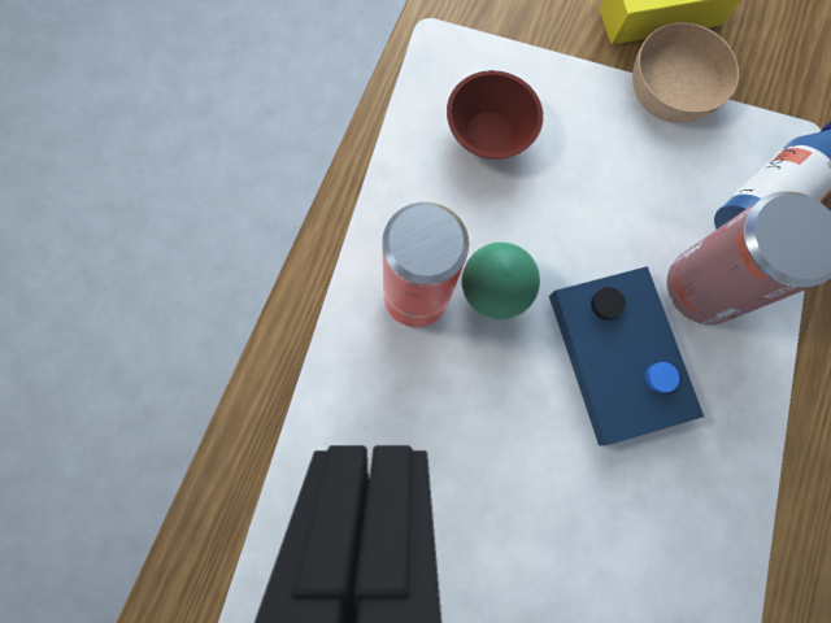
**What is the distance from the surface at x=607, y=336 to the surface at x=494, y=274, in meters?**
around 0.11m

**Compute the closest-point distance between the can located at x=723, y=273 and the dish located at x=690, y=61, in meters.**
around 0.11m

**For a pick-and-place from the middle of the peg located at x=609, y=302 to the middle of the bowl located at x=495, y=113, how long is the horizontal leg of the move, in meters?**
around 0.18m

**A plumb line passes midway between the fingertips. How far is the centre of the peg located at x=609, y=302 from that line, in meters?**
around 0.21m

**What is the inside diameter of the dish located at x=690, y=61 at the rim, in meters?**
around 0.09m

